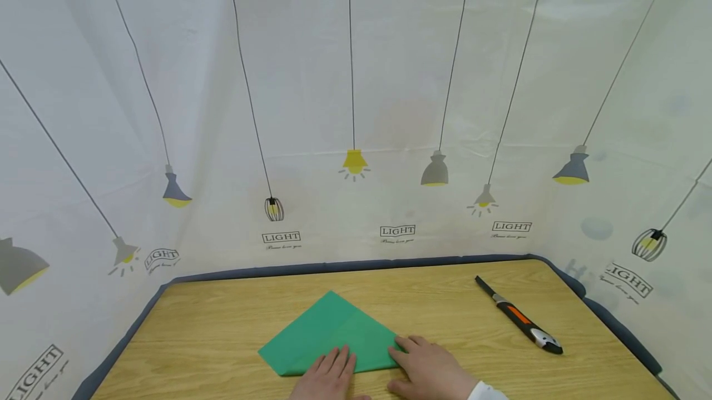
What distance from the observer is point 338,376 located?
477 millimetres

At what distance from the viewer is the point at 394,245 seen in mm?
733

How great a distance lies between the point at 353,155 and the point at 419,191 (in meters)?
0.19

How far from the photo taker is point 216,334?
58.9 centimetres

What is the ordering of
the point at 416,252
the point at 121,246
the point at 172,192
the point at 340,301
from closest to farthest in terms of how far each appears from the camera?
1. the point at 121,246
2. the point at 172,192
3. the point at 340,301
4. the point at 416,252

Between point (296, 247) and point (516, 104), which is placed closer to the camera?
point (516, 104)

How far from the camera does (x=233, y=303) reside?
65.9cm

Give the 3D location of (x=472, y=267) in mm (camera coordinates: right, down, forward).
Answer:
(320, 204, 760)

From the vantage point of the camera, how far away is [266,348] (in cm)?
55.8

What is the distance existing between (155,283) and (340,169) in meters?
0.54

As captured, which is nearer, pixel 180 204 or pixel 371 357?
pixel 371 357

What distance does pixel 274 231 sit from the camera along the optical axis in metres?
0.68

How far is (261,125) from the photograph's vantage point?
0.55 m

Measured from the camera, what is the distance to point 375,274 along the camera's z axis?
74.2cm

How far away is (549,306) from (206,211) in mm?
798

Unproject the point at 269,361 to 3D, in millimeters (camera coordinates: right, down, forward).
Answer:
(-163, 339, 529)

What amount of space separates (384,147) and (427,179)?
136 millimetres

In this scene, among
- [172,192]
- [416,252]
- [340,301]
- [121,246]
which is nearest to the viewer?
[121,246]

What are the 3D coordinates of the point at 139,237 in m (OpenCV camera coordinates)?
(-0.475, 0.090, 0.614)

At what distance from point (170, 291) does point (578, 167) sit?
1007mm

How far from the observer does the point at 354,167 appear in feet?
2.00

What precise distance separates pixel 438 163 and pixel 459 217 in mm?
174

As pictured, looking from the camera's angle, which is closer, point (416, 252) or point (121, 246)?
point (121, 246)
